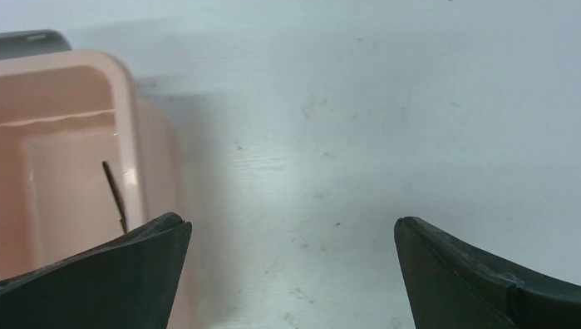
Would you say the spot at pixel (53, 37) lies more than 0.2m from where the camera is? Yes.
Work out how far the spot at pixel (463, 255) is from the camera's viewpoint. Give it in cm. 9.5cm.
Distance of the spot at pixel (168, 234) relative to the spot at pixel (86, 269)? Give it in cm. 4.3cm.
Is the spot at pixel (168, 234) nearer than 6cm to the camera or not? No.
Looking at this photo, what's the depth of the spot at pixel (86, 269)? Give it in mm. 85mm.
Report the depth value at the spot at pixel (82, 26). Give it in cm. 40.2cm.
